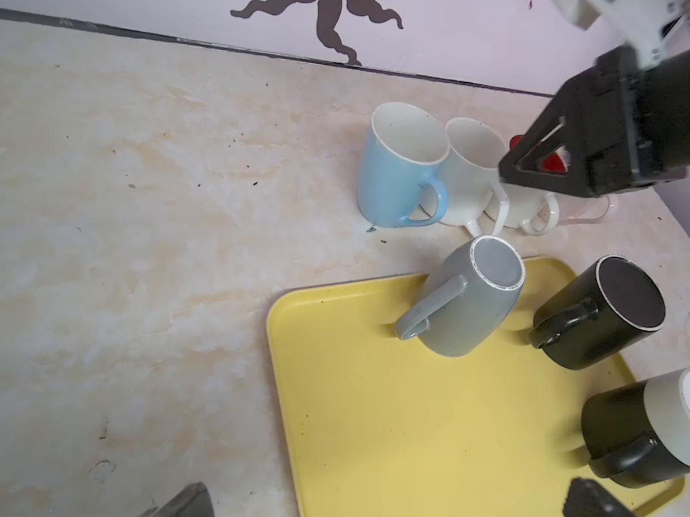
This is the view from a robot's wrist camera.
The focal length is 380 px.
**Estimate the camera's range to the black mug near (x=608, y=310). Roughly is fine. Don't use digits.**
Three hundred forty-one millimetres

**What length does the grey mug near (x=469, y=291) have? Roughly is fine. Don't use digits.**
One hundred sixteen millimetres

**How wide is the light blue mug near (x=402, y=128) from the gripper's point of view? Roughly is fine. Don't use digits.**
Seventy-nine millimetres

